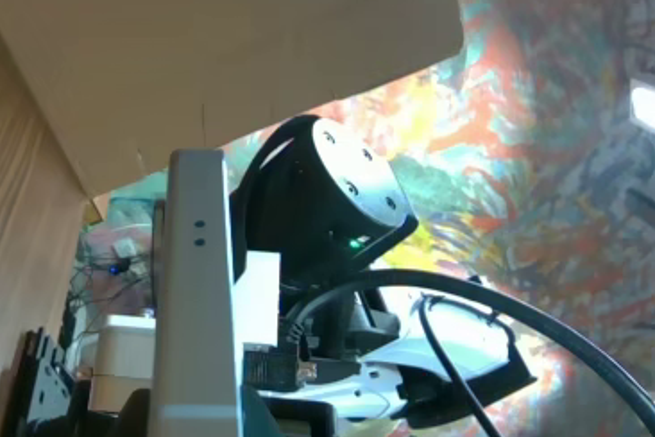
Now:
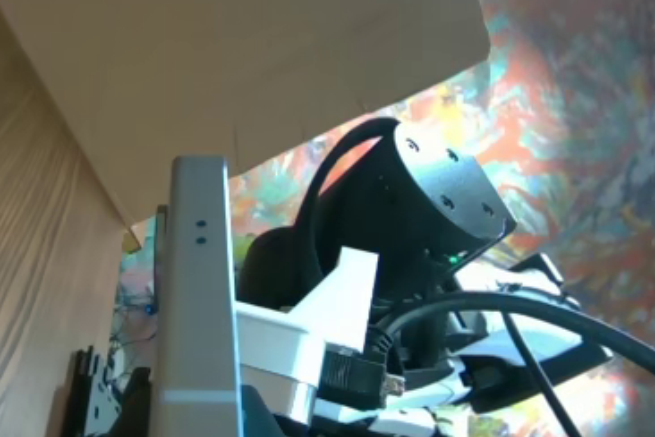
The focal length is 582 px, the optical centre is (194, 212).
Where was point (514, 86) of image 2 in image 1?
[488, 70]
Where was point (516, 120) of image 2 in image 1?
[487, 104]
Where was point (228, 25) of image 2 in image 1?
[201, 1]
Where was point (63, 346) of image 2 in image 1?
[12, 327]
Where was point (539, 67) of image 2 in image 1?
[514, 52]
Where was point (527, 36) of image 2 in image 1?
[505, 21]
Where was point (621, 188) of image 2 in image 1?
[580, 178]
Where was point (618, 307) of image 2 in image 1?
[565, 290]
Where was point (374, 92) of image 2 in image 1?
[349, 75]
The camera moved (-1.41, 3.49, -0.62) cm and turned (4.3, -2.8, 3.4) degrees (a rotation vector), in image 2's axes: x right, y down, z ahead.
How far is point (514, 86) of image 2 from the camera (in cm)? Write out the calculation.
In image 1: (488, 70)
Lens distortion: small
Corrected for the turn = (488, 70) rotated by (-4.3, 2.8, -3.4) degrees = (511, 94)
Parallax in y = 94 − 86 = 8 px, too small to triangulate
Depth by eye ≈ 232.3 cm
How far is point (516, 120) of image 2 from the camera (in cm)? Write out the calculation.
In image 1: (487, 104)
Lens distortion: small
Corrected for the turn = (487, 104) rotated by (-4.3, 2.8, -3.4) degrees = (514, 128)
Parallax in y = 128 − 120 = 8 px, too small to triangulate
Depth by eye ≈ 238.1 cm
